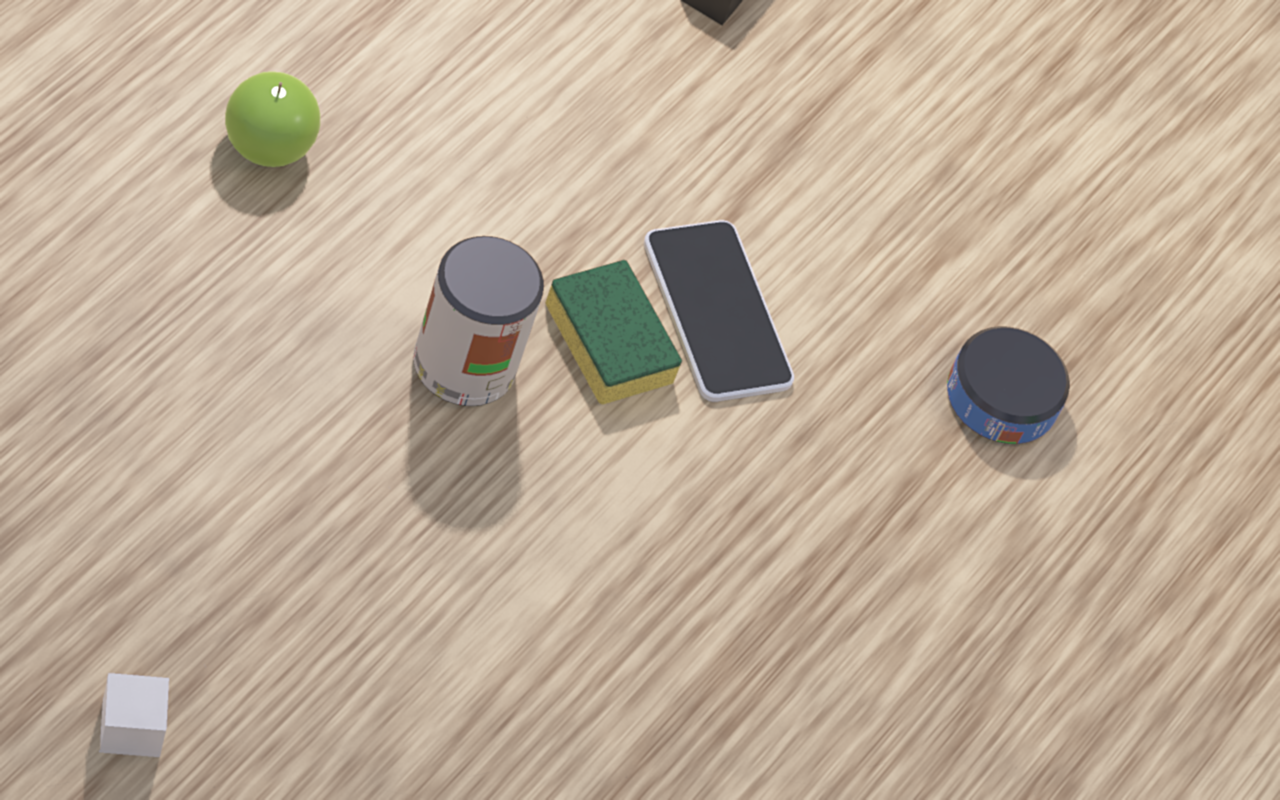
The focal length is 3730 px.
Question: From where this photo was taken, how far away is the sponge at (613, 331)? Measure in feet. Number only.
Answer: 8.7

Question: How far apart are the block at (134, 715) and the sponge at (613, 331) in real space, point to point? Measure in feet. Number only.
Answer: 1.5

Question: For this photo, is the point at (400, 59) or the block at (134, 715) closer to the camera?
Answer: block at (134, 715)

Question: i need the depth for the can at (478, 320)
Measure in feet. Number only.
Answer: 8.3

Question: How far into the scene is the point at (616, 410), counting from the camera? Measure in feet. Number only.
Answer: 8.7

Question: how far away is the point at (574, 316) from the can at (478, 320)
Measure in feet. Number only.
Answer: 0.4

